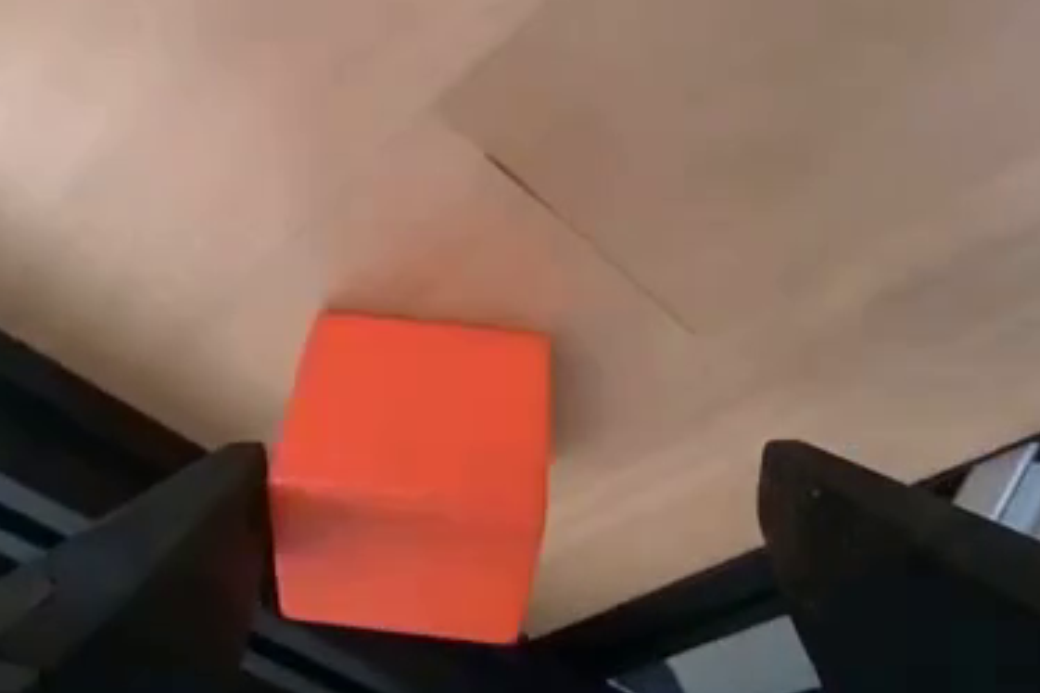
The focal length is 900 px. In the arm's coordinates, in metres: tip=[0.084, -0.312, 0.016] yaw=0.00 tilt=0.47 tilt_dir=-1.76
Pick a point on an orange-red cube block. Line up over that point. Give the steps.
Orange-red cube block: at (407, 471)
Where the gripper would land: (508, 486)
Error right in the image ~ -0.012 m
Error up in the image ~ 0.005 m
Image right, in the arm's axes = (cos(yaw), sin(yaw)) = (cos(0.00), sin(0.00)) = (1.000, 0.000)
Image up, in the arm's axes = (-sin(yaw), cos(yaw)) = (0.000, 1.000)
Move = error right * image right + error up * image up = -0.012 * (1.000, 0.000) + 0.005 * (0.000, 1.000) = (-0.012, 0.005) m
Goal = tip + move = (0.084, -0.312) + (-0.012, 0.005) = (0.072, -0.307) m
Distance to move = sqrt((-0.012)**2 + 0.005**2) = 0.013 m
Lined up to begin with (within 0.02 m)? 0.013 < 0.02, so yes
